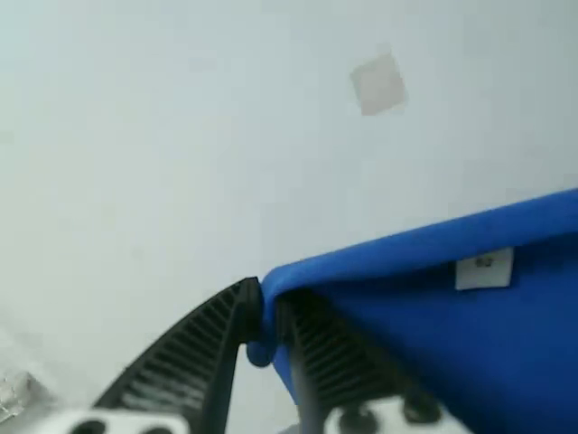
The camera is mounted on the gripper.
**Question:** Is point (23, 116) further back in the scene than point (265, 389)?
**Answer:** No

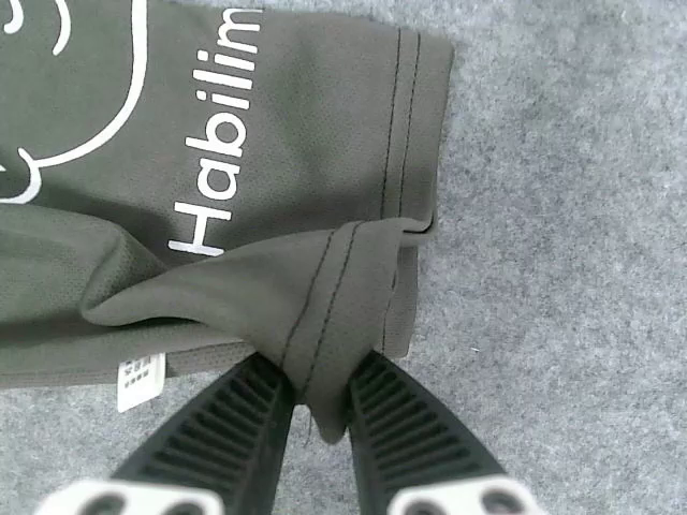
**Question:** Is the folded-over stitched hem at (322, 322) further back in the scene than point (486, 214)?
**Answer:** No

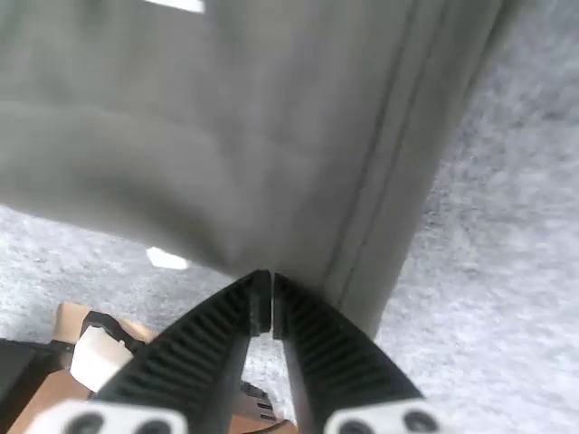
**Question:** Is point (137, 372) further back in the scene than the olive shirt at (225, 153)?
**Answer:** No

